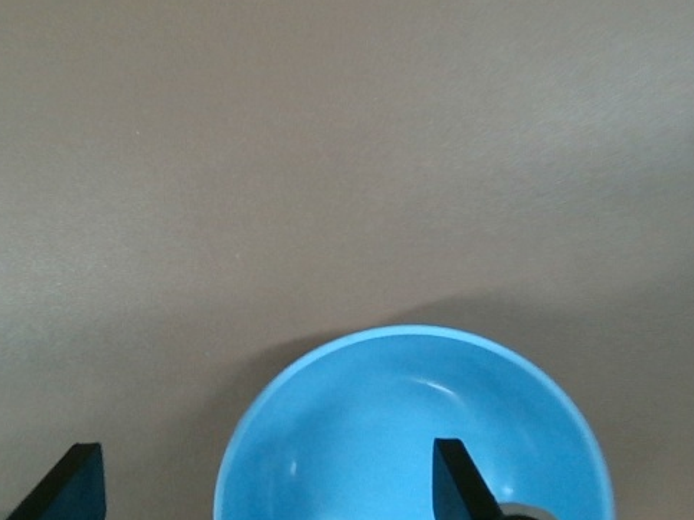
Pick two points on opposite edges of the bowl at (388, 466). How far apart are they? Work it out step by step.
Real span ≈ 12.7 cm
Opposite edges: (226, 452), (601, 452)
Span in pixels = 601 - 226 = 375 px
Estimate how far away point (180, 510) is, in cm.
24.5
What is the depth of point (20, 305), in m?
0.25
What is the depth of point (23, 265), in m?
0.25
